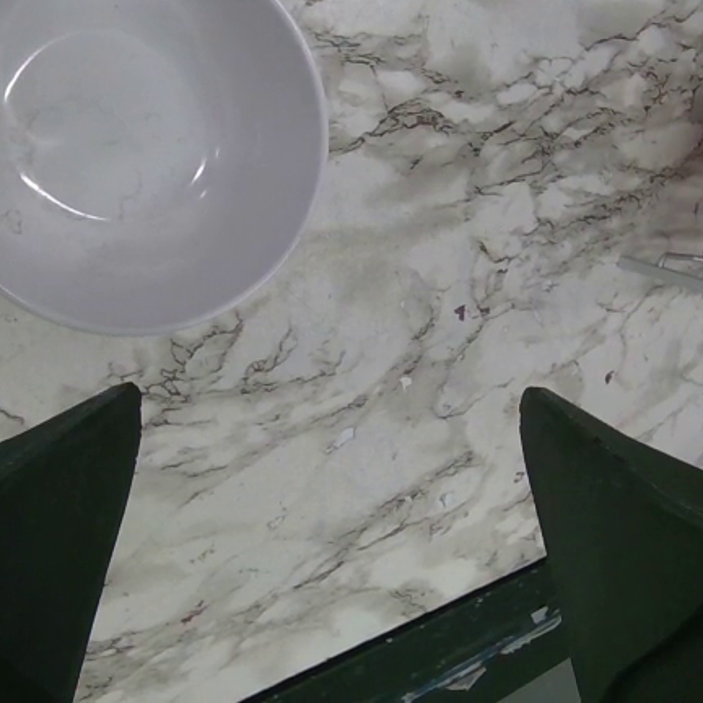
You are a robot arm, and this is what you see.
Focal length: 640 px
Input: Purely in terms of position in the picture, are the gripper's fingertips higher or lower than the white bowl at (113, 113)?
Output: lower
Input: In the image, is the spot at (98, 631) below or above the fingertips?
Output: below
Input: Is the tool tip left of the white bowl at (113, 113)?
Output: no
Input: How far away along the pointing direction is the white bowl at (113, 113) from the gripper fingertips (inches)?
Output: around 4.2 in
